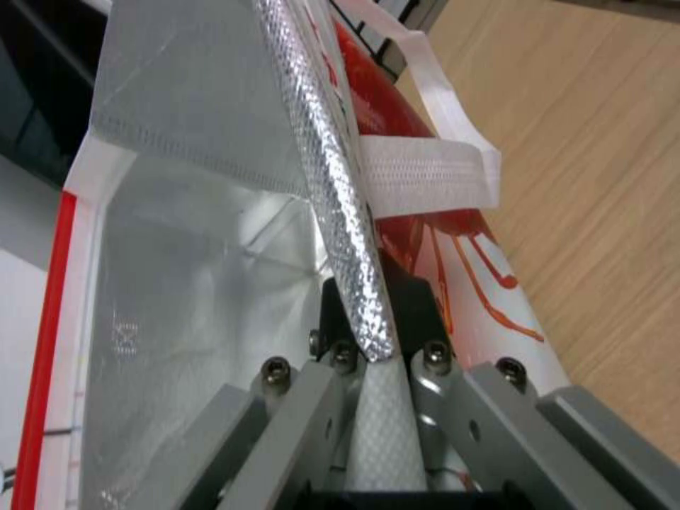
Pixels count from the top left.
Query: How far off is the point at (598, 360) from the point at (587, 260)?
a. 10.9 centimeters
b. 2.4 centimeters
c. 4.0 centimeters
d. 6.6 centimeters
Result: d.
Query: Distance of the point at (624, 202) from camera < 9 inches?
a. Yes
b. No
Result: b.
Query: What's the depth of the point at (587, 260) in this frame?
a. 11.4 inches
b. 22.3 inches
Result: a.
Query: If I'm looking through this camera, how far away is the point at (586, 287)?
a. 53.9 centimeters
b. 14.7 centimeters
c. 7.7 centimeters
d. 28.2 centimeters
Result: d.
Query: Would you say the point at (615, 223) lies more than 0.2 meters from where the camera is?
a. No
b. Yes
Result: b.
